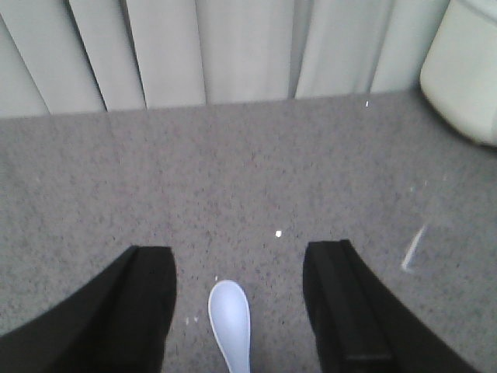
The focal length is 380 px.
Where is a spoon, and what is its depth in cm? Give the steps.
Pixel: (228, 305)
Edges: (212, 326), (249, 326)
Span in pixels = 249 - 212 = 37 px
Real span ≈ 3.3 cm
Distance = focal length * real span / span in pixels = 380 * 3.3 / 37 = 33.9 cm
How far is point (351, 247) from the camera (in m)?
0.104
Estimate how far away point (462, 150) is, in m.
0.525
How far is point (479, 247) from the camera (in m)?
0.418
